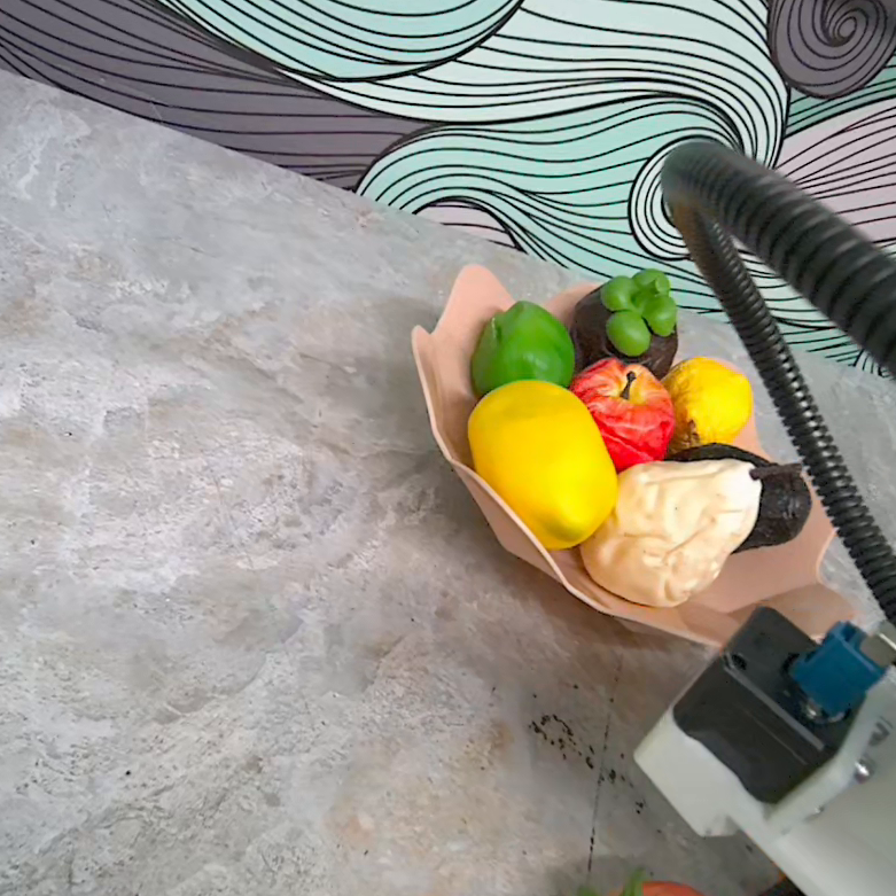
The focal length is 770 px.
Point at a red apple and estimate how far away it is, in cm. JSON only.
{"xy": [621, 392], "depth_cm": 40.6}
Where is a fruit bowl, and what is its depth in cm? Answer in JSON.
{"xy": [765, 574], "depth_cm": 40.2}
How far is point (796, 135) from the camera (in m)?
0.644
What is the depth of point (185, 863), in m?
0.245
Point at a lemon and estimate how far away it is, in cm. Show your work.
Location: (536, 441)
Edges: (490, 393), (604, 520)
Size in pixels = √((604 - 490)² + (520 - 393)²) = 171 px
Physical size ≈ 7.4 cm
Depth = focal length · physical size / size in pixels = 770 · 7.4 / 171 = 33.3 cm
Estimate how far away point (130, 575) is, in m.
0.305
